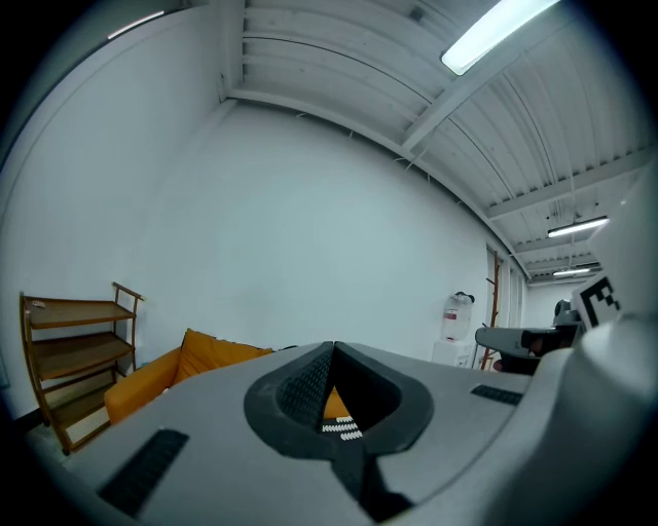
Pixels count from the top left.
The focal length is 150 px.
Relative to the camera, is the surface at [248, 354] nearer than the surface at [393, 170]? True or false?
true

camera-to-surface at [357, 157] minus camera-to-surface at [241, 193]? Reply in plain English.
Depth difference is 0.36 m.

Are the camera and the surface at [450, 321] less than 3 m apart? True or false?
true

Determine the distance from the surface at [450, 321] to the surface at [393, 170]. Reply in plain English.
1.70 m

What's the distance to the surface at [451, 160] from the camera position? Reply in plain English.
Around 1.38 m.

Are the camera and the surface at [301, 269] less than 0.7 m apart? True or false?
false

